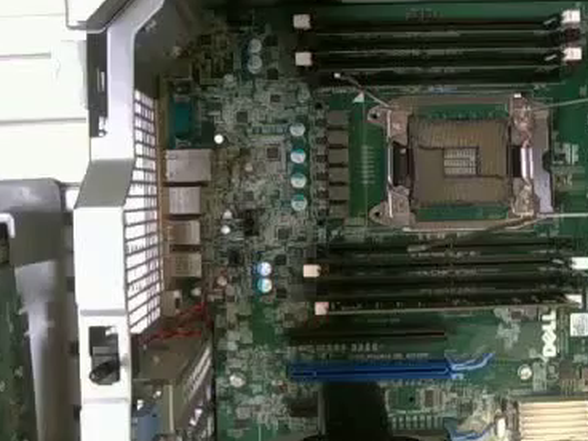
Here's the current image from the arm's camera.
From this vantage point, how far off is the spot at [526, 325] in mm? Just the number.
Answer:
356
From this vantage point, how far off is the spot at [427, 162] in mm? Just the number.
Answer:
350
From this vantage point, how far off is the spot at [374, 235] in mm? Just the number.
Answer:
355
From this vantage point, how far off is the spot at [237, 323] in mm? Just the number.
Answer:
359
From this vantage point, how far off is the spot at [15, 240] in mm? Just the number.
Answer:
339
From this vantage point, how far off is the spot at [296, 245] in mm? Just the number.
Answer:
356
